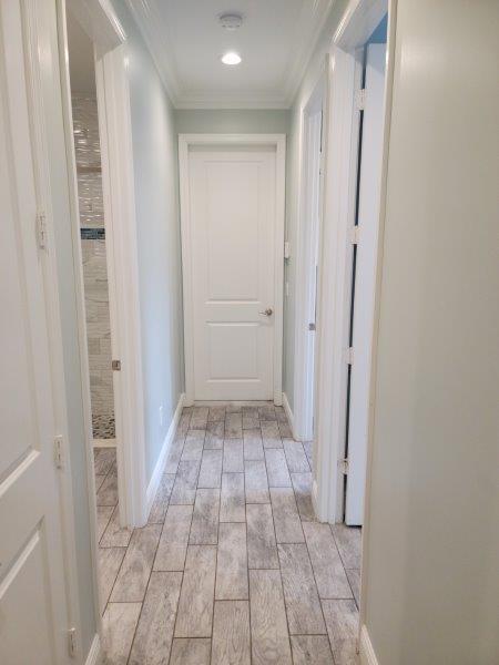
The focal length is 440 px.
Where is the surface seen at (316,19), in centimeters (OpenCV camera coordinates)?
(34, -160, 226)

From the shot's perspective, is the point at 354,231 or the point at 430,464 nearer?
the point at 430,464

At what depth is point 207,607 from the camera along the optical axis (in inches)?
71.9

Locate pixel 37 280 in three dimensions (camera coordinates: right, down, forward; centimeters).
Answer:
(-53, -13, 112)

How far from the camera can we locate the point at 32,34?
3.49 feet

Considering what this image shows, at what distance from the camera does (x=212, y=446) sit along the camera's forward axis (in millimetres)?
3322

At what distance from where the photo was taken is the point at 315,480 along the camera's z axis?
2480 mm

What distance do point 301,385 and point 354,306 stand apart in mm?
1207

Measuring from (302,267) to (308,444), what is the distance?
1.31m

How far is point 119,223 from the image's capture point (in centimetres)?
204

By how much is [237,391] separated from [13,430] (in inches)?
127

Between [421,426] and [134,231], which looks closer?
[421,426]

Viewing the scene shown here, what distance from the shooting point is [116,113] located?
1.96 m

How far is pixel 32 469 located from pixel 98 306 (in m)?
2.55

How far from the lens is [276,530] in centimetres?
233

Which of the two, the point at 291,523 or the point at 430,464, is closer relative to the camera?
the point at 430,464

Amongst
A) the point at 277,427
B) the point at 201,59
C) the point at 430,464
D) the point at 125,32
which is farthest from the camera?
the point at 277,427

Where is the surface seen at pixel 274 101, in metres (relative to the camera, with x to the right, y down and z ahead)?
(0.20, -1.88, 3.60)

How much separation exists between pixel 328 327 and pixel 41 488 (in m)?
1.43

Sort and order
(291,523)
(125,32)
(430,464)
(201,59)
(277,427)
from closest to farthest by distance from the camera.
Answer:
(430,464) → (125,32) → (291,523) → (201,59) → (277,427)

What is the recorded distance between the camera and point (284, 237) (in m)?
3.85

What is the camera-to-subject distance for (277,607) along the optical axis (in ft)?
5.99

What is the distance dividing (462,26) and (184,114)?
3217mm
